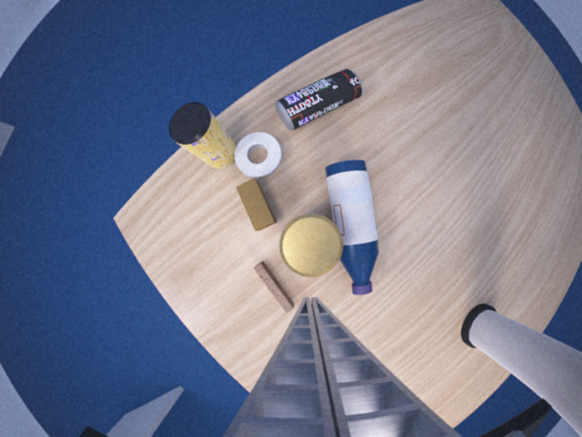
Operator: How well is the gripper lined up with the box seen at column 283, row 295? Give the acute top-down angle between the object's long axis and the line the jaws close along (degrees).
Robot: 55°
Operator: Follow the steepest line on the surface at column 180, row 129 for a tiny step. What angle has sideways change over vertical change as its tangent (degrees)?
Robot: 90°
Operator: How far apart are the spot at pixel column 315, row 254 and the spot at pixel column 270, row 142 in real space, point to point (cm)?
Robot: 19.2 centimetres
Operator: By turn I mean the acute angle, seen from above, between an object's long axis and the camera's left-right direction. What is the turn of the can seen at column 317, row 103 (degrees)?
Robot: 31°
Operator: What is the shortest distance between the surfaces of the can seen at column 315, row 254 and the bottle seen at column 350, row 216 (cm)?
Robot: 0.6 centimetres
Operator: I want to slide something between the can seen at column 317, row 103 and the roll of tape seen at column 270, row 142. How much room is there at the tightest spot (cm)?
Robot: 2.6 centimetres
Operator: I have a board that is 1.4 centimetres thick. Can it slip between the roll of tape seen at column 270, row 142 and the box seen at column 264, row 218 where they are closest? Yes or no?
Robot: no
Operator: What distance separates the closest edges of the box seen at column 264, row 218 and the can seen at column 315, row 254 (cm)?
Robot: 1.7 centimetres
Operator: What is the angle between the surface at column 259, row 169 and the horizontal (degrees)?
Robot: 0°
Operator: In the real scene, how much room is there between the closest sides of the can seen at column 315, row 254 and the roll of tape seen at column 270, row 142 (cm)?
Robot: 7.8 centimetres
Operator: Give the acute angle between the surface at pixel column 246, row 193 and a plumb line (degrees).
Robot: 90°
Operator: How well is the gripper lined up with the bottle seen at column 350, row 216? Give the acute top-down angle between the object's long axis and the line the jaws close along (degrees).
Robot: 82°
